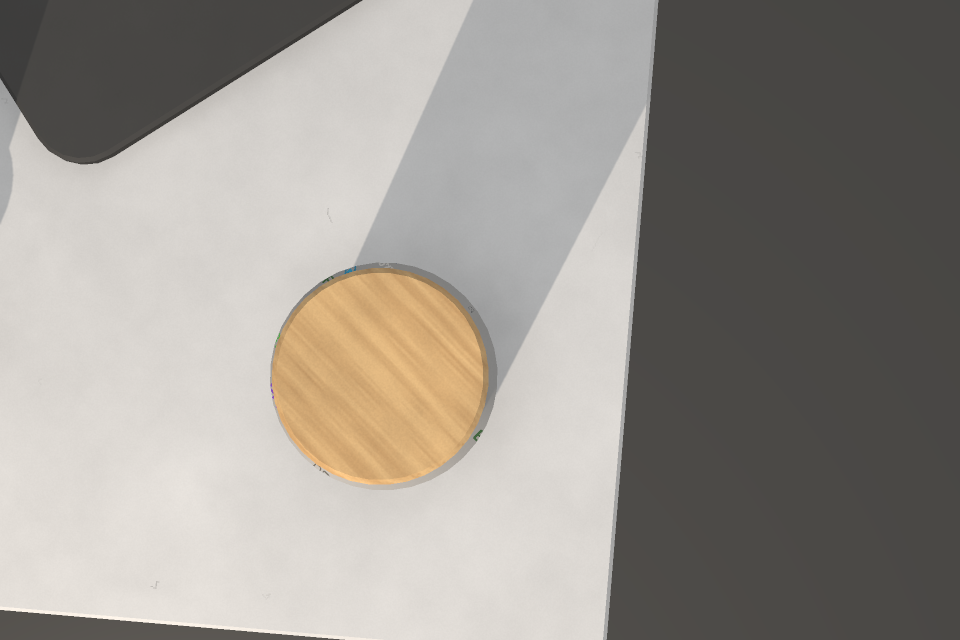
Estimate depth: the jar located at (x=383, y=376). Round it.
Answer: 50 cm.
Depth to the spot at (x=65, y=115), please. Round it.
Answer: 65 cm.
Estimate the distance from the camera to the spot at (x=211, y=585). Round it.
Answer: 65 cm.
